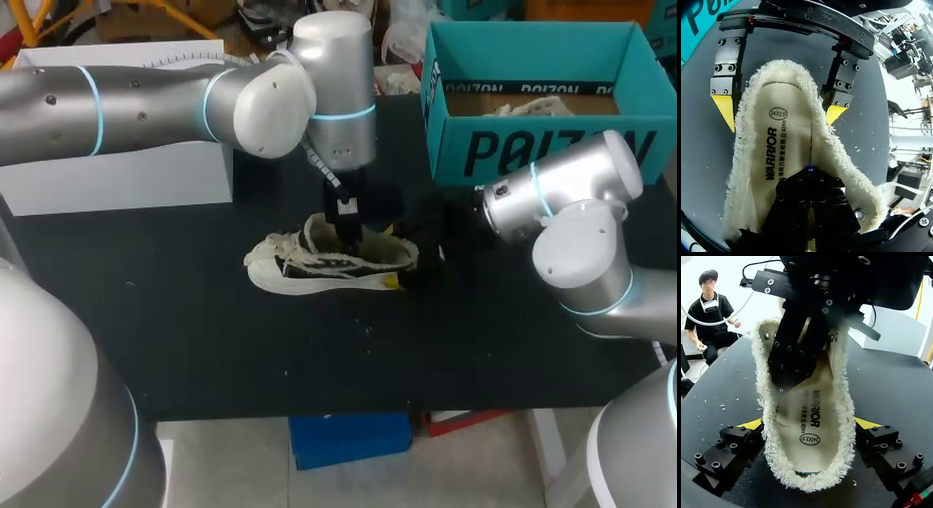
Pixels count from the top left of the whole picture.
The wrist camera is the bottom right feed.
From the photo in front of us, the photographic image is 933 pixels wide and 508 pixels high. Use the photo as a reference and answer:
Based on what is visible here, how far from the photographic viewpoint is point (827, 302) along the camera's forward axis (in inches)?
2.99

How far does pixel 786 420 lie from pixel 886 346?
1.219ft

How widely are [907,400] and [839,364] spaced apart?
16.6 centimetres

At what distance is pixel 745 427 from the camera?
8.2 centimetres

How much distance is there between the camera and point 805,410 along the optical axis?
11.5 centimetres

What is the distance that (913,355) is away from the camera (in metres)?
0.342

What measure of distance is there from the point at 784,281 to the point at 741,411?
148 mm

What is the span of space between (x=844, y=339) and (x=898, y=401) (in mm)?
153

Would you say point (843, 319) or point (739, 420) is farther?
point (739, 420)

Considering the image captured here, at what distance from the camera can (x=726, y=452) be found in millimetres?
55

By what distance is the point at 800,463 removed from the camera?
0.081 m

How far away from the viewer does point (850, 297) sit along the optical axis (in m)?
0.073

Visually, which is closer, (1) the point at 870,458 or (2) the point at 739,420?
(1) the point at 870,458

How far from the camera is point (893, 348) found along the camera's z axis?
0.324 meters

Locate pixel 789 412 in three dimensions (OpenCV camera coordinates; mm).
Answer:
(-17, 29, 114)

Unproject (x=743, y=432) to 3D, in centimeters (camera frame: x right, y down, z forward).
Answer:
(-4.4, 3.6, 7.3)

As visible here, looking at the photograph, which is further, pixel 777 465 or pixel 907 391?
pixel 907 391
